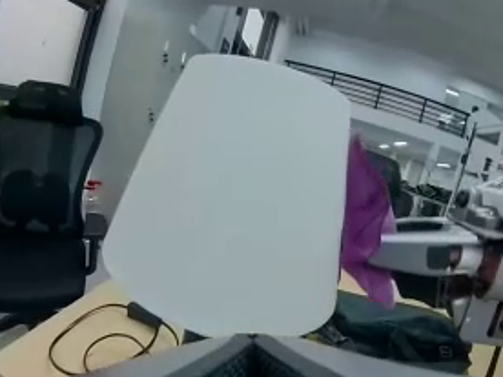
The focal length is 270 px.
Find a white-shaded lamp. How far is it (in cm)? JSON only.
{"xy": [226, 228], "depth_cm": 16.5}
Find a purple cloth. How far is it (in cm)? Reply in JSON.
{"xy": [369, 217], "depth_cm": 21.2}
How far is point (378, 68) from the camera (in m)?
4.908
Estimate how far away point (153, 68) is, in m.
1.848
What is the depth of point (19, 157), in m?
1.003
